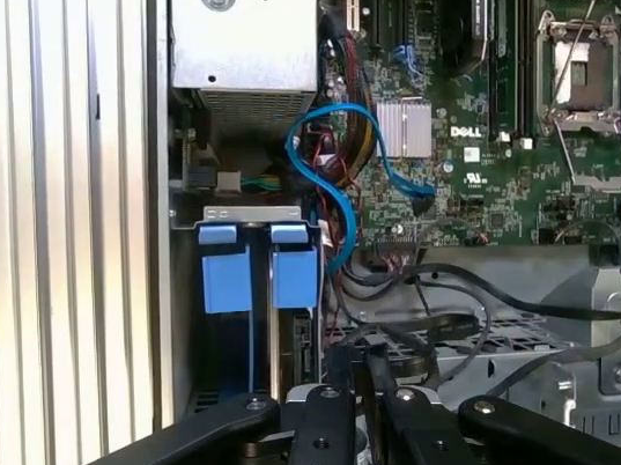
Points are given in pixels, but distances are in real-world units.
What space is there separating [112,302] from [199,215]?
0.165 metres

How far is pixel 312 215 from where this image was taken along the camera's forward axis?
0.293 m

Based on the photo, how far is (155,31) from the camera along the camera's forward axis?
0.185m

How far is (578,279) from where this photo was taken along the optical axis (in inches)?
12.24

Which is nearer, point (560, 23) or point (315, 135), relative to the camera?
point (315, 135)

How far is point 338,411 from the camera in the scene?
3.85 inches

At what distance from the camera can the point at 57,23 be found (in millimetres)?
330

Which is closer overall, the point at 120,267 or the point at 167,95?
the point at 167,95

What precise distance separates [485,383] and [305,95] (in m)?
0.210

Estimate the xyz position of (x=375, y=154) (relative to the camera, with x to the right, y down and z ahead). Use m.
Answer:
(0.050, -0.060, 0.352)

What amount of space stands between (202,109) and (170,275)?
87 millimetres

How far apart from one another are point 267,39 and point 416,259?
22.8cm

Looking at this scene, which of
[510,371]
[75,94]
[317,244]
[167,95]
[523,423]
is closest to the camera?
[523,423]

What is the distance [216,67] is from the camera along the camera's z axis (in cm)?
19.3

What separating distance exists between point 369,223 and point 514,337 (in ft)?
0.432

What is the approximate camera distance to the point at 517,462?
0.088 metres

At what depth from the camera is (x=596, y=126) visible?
0.368m

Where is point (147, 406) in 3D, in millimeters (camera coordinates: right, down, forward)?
(-123, 132, 349)

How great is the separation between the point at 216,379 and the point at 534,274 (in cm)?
27.6

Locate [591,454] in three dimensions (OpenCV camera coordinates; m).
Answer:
(0.049, 0.039, 0.079)

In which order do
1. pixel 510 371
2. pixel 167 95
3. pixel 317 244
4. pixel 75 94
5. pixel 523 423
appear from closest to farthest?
pixel 523 423
pixel 167 95
pixel 317 244
pixel 510 371
pixel 75 94

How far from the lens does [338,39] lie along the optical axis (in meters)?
0.275

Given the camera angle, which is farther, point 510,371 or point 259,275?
point 510,371
